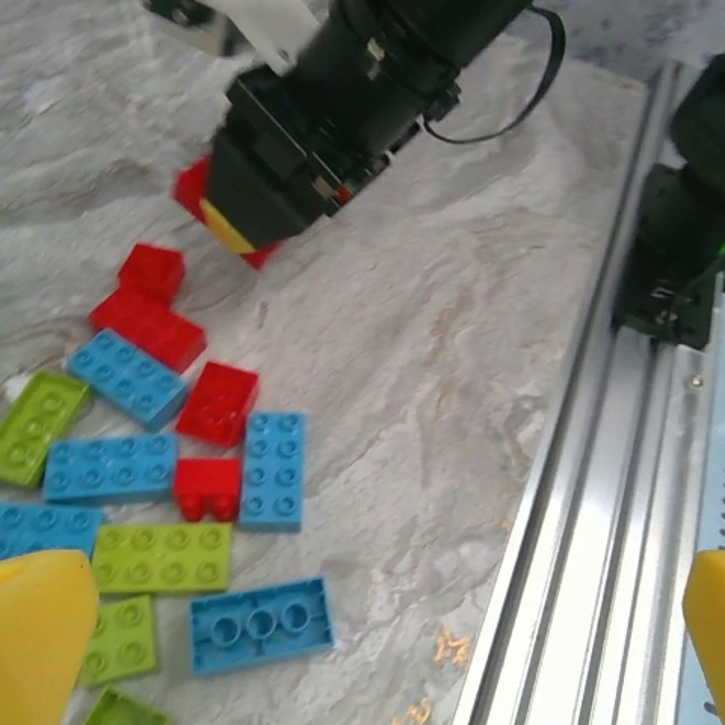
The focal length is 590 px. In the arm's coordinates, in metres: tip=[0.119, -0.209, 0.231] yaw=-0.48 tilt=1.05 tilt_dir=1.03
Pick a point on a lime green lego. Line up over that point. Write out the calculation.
Lime green lego: pixel (52, 399)
Where the gripper would land: (334, 706)
Offset right in the picture: about -0.168 m
Offset up in the picture: about 0.147 m
Picture right, in the arm's axes = (cos(yaw), sin(yaw)) = (cos(-0.48), sin(-0.48)) = (0.887, -0.462)
Picture up, in the arm's axes = (-sin(yaw), cos(yaw)) = (0.462, 0.887)
Move = offset right * picture right + offset up * picture up = -0.168 * (0.887, -0.462) + 0.147 * (0.462, 0.887) = (-0.081, 0.208) m
Goal = tip + move = (0.119, -0.209) + (-0.081, 0.208) = (0.038, -0.001) m
Distance to move = sqrt((-0.081)^2 + 0.208^2) = 0.223 m
Lined up before moving (within 0.02 m)? 0.223 >= 0.02, so no
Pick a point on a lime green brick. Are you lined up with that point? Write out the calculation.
Lime green brick: pixel (123, 648)
Where the gripper would land: (334, 706)
Offset right in the picture: about -0.096 m
Offset up in the picture: about 0.019 m
Picture right, in the arm's axes = (cos(yaw), sin(yaw)) = (cos(-0.48), sin(-0.48)) = (0.887, -0.462)
Picture up, in the arm's axes = (-sin(yaw), cos(yaw)) = (0.462, 0.887)
Move = offset right * picture right + offset up * picture up = -0.096 * (0.887, -0.462) + 0.019 * (0.462, 0.887) = (-0.076, 0.061) m
Goal = tip + move = (0.119, -0.209) + (-0.076, 0.061) = (0.043, -0.148) m
Distance to move = sqrt((-0.076)^2 + 0.061^2) = 0.097 m
Lined up (within 0.02 m)? 0.097 >= 0.02, so no
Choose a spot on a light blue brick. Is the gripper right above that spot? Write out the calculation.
Light blue brick: pixel (274, 461)
Where the gripper would land: (334, 706)
Offset right in the picture: about -0.039 m
Offset up in the picture: about 0.114 m
Picture right, in the arm's axes = (cos(yaw), sin(yaw)) = (cos(-0.48), sin(-0.48)) = (0.887, -0.462)
Picture up, in the arm's axes = (-sin(yaw), cos(yaw)) = (0.462, 0.887)
Move = offset right * picture right + offset up * picture up = -0.039 * (0.887, -0.462) + 0.114 * (0.462, 0.887) = (0.018, 0.119) m
Goal = tip + move = (0.119, -0.209) + (0.018, 0.119) = (0.137, -0.090) m
Distance to move = sqrt(0.018^2 + 0.119^2) = 0.120 m
Lined up (within 0.02 m)? 0.120 >= 0.02, so no
